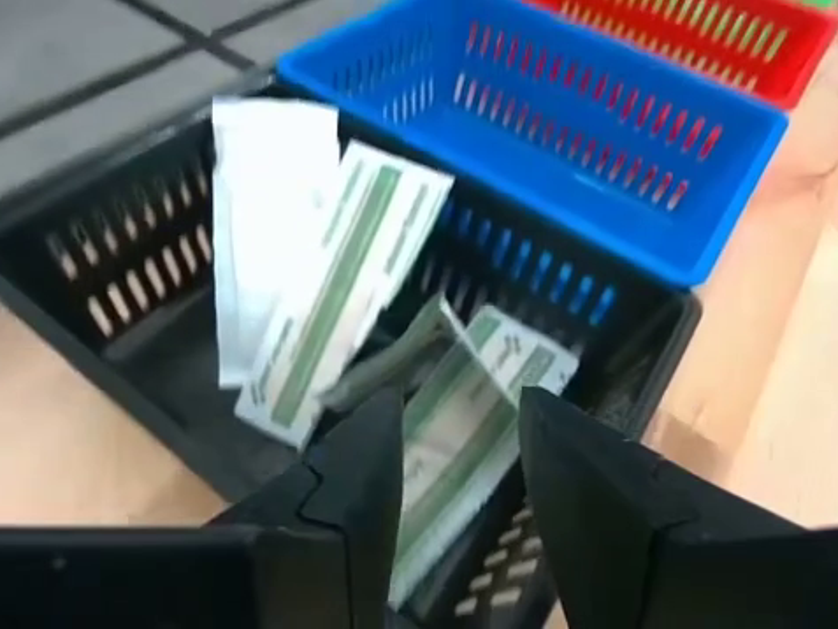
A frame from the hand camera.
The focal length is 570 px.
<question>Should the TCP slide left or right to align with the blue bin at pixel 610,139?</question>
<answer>right</answer>
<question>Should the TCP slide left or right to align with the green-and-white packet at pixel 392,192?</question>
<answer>left</answer>
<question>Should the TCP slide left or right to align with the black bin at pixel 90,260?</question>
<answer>left</answer>
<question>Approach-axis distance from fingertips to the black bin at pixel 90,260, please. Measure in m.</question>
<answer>0.061 metres</answer>
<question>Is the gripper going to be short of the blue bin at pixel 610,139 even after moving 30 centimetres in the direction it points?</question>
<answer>no</answer>
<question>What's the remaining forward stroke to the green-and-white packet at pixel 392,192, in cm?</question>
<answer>7.8 centimetres</answer>
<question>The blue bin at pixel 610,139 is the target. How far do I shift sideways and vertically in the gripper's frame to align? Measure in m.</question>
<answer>right 0.075 metres, up 0.044 metres</answer>
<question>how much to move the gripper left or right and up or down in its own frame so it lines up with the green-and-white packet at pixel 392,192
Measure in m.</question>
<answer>left 0.017 metres, up 0.032 metres</answer>
